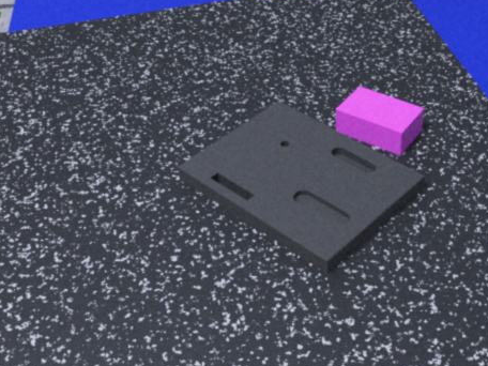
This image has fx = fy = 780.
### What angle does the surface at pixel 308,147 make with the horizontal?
~0 deg.

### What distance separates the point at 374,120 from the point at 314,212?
~8.2 cm.

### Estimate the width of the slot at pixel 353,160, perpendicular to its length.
~0.9 cm.

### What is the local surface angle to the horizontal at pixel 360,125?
~90 deg.

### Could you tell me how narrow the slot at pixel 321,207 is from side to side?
~1.2 cm.

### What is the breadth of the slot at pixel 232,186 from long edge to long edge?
~0.6 cm.

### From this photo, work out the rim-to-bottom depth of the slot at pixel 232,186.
~0.8 cm.

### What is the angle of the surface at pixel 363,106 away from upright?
~90 deg.

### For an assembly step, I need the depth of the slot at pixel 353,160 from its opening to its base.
~0.5 cm.

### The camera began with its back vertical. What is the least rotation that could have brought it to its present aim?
~41 deg.

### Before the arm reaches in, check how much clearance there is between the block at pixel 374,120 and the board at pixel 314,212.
~0.9 cm.

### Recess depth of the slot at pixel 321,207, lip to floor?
~0.4 cm.

